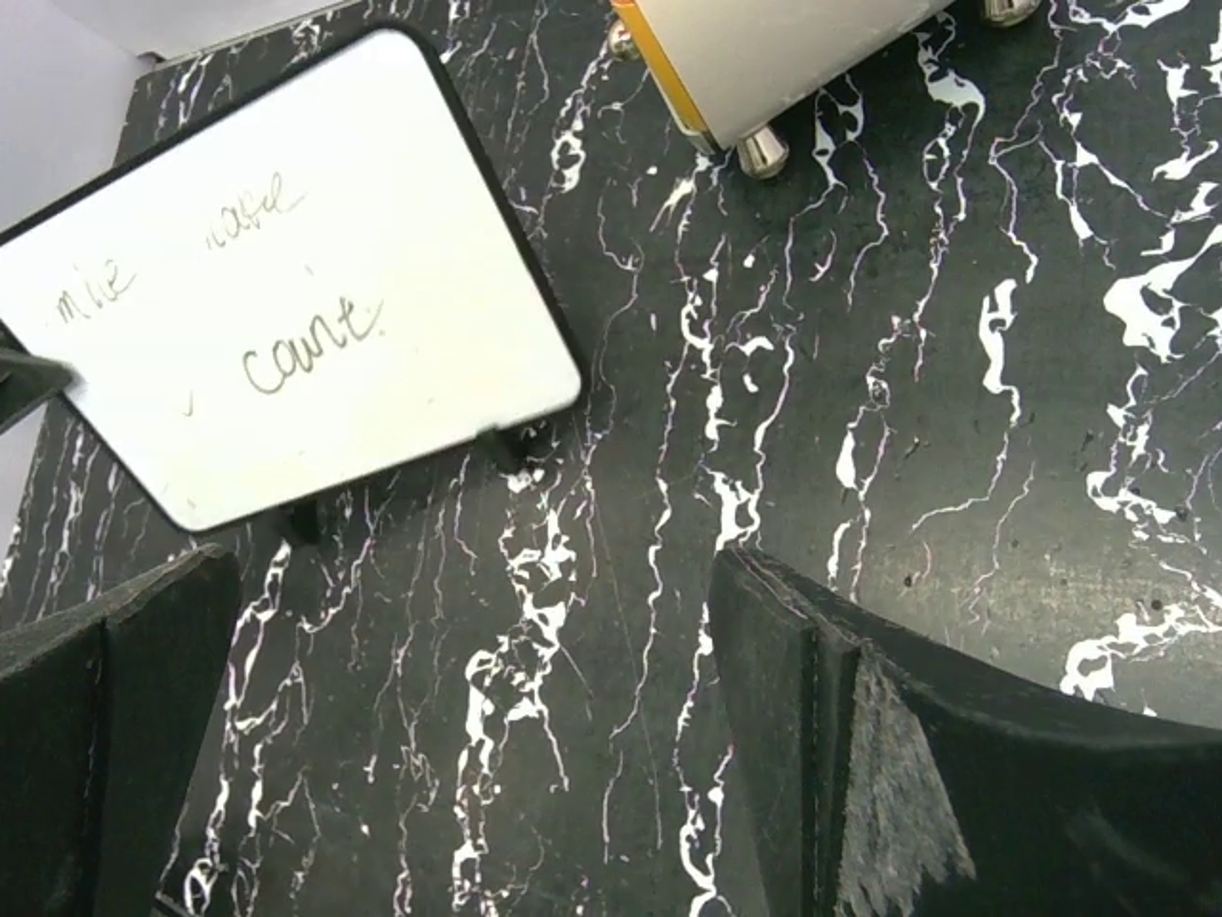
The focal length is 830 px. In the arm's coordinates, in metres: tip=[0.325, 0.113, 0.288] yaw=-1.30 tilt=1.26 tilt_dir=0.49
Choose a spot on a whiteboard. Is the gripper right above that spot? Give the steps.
Whiteboard: at (281, 287)
Spot straight below the gripper: (836, 662)
Offset right in the image ≈ -0.220 m
Offset up in the image ≈ 0.194 m
Image right, in the arm's axes = (cos(yaw), sin(yaw)) = (cos(-1.30), sin(-1.30)) = (0.267, -0.964)
Image up, in the arm's axes = (-sin(yaw), cos(yaw)) = (0.964, 0.267)
Move = offset right × image right + offset up × image up = -0.220 × (0.267, -0.964) + 0.194 × (0.964, 0.267) = (0.128, 0.264) m
Target = tip + move = (0.325, 0.113) + (0.128, 0.264) = (0.453, 0.377) m
Length of the move = √(0.128² + 0.264²) = 0.293 m
Lined up (within 0.02 m)? 0.293 ≥ 0.02, so no
